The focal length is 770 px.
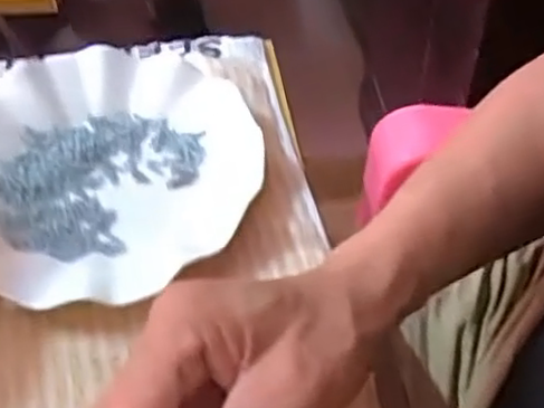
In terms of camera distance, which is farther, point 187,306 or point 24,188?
point 24,188

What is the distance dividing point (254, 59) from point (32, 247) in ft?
0.639

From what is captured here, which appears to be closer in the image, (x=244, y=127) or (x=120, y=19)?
(x=244, y=127)

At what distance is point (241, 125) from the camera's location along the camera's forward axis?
1.479 feet

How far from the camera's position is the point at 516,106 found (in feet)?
1.272

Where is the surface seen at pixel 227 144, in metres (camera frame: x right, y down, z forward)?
(-0.026, -0.034, 0.449)

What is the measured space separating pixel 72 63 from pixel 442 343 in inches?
11.17

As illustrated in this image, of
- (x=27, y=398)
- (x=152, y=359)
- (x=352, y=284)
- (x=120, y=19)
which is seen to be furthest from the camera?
(x=120, y=19)

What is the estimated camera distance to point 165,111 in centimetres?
47.4

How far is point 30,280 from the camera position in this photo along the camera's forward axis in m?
0.389

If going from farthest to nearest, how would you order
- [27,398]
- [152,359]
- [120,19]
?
[120,19]
[27,398]
[152,359]

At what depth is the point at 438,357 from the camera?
17.45 inches

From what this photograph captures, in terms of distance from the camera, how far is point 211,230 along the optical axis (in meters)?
0.406

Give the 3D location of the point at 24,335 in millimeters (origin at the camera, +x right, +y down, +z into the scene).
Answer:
(-120, 64, 384)

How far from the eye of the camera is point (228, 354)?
0.885ft

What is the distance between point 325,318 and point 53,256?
187 mm

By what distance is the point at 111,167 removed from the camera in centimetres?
45.7

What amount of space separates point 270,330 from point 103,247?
0.568ft

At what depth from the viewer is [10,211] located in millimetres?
427

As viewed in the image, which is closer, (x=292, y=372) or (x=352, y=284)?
(x=292, y=372)

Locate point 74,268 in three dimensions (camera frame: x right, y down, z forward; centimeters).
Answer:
(-10.1, 3.3, 40.3)

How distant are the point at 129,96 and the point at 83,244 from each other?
0.106 meters
